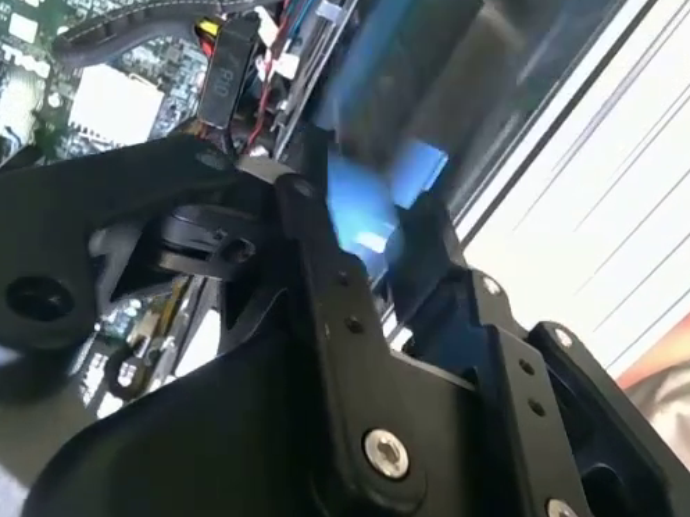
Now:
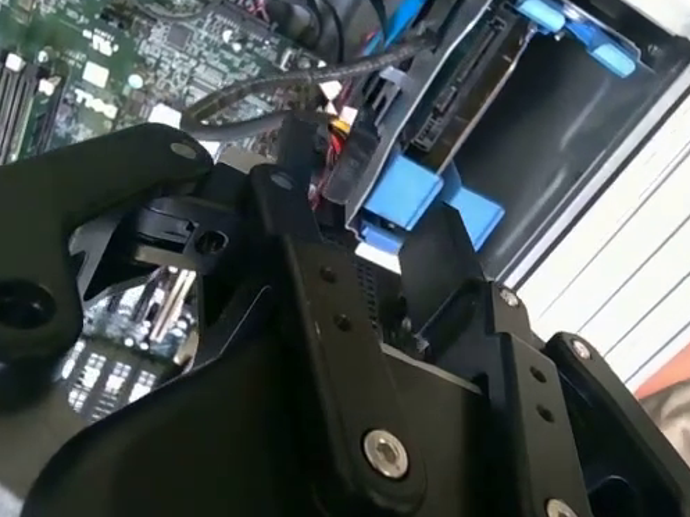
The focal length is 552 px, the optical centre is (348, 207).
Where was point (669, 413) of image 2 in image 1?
[663, 397]
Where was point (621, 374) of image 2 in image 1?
[604, 360]
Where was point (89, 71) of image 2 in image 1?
[15, 24]
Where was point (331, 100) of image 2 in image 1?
[269, 47]
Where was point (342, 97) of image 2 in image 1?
[277, 40]
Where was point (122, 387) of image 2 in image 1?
hidden
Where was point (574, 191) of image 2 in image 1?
[524, 131]
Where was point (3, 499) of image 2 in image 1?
on the gripper
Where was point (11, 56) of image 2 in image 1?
out of view
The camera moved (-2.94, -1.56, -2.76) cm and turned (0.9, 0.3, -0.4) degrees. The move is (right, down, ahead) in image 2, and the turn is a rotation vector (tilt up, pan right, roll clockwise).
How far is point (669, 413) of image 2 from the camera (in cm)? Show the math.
Match in image 1: (663, 397)
Lens distortion: small
With the camera's turn undone = (663, 397) rotated by (-0.9, -0.3, 0.4) degrees = (660, 408)
Parallax in x = 660 - 669 = -9 px, too small to triangulate
Depth by eye: about 73.1 cm
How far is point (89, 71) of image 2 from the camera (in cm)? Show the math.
Match in image 1: (15, 24)
Lens distortion: small
With the camera's turn undone = (15, 24) rotated by (-0.9, -0.3, 0.4) degrees = (14, 31)
Parallax in x = 14 - 89 = -75 px
Pixels from centre = 14 - 348 = -334 px
Depth = (focal length * move right - pixels from centre * move ahead) / parallax = (552 * (-2.94) - (-334) * (-2.76)) / (-75) = (-1622.88 - 921.84) / (-75) = -2544.72 / (-75) = 33.9 cm
